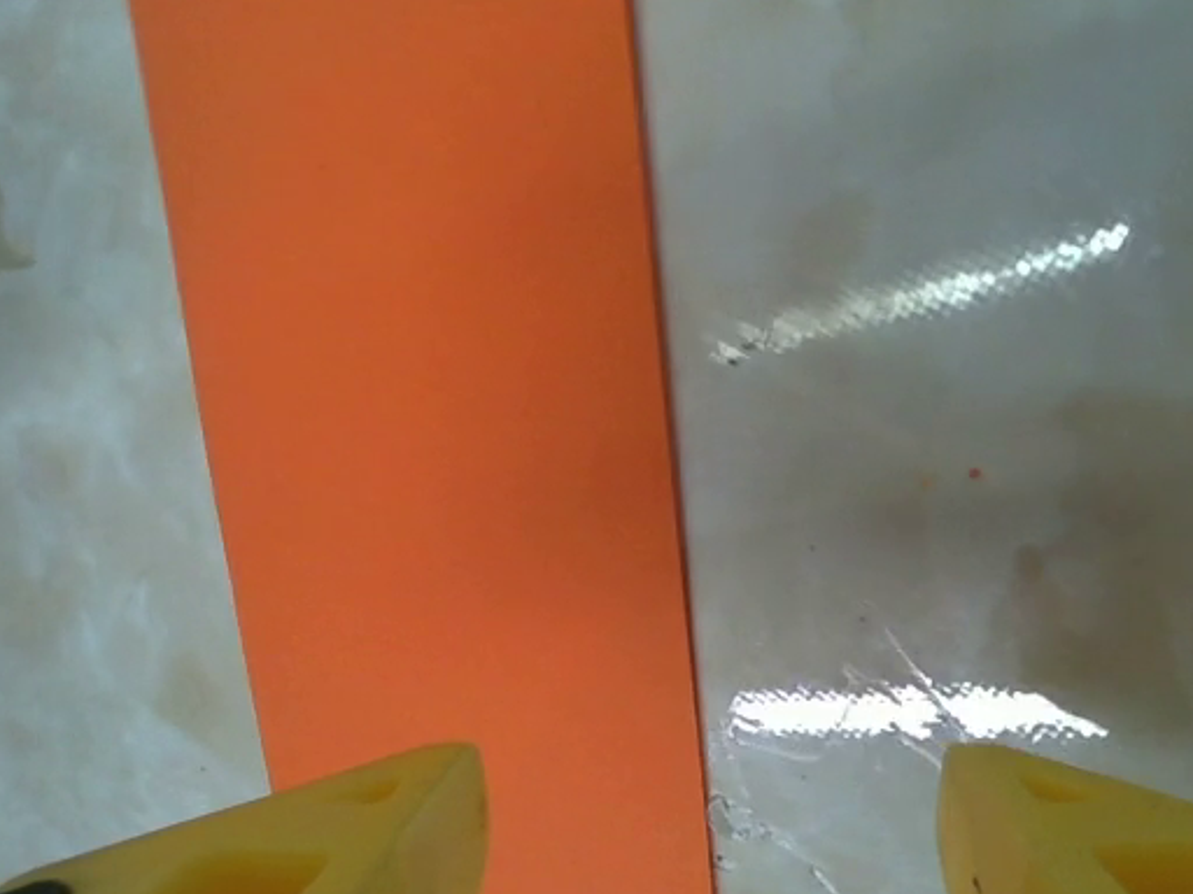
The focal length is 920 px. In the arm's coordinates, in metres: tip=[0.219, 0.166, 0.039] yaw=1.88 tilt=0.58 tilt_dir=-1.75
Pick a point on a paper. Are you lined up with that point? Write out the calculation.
Paper: pixel (429, 408)
Spot straight below the gripper: (831, 671)
Error right in the picture ≈ -0.069 m
Error up in the picture ≈ 0.030 m
Picture right, in the arm's axes = (cos(yaw), sin(yaw)) = (cos(1.88), sin(1.88)) = (-0.304, 0.953)
Picture up, in the arm's axes = (-sin(yaw), cos(yaw)) = (-0.953, -0.304)
Move = error right · picture right + error up · picture up = -0.069 · (-0.304, 0.953) + 0.030 · (-0.953, -0.304) = (-0.008, -0.075) m
Target = tip + move = (0.219, 0.166) + (-0.008, -0.075) = (0.211, 0.091) m
Distance to move = √((-0.008)² + (-0.075)²) = 0.075 m
Lined up (within 0.02 m)? 0.075 ≥ 0.02, so no
